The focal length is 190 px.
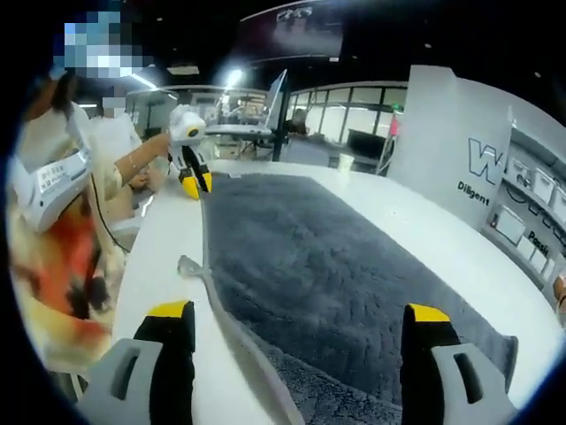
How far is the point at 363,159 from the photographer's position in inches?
102.67

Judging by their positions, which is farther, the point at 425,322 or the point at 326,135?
the point at 326,135

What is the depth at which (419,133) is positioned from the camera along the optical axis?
2.010 m

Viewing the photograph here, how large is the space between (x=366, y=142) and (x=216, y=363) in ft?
13.139

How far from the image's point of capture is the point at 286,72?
0.516 meters

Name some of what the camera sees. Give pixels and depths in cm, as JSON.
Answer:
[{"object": "bare table", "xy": [168, 248], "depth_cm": 20.4}]

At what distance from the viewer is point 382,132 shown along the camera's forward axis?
3.209 metres

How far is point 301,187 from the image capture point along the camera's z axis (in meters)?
0.509

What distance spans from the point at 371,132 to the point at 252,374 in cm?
424.9

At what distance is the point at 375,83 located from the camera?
115.37 inches

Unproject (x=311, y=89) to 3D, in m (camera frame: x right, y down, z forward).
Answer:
(0.596, -4.092, 4.818)

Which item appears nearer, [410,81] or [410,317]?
[410,317]

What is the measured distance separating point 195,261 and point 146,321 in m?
0.139

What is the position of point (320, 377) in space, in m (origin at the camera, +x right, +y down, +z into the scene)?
(0.022, 0.122, 0.106)

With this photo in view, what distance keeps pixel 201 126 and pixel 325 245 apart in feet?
1.093

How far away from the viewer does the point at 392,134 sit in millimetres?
2238

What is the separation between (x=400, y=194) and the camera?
2.502ft

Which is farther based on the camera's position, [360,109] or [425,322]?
[360,109]
